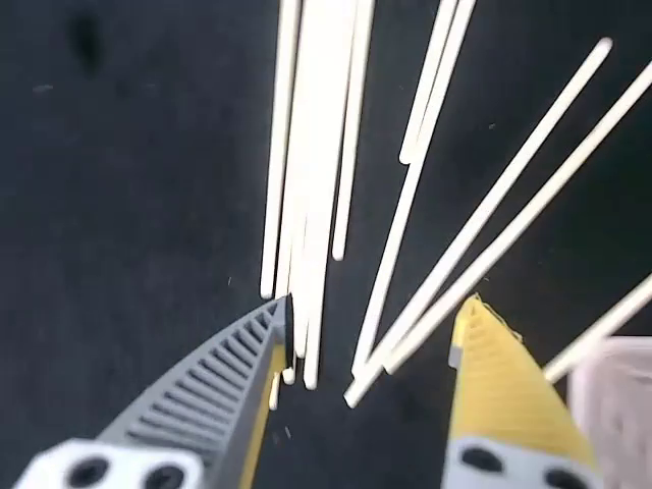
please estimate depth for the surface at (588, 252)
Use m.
Around 0.204m.
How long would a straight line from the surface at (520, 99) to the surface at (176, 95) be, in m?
Roughly 0.157m in a straight line.
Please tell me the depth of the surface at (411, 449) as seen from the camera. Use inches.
Approximately 8.9in.
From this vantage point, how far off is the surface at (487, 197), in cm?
The camera is 20.8cm from the surface at (487, 197).
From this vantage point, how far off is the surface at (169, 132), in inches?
It's roughly 8.9in from the lens.
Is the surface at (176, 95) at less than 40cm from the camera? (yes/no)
Yes
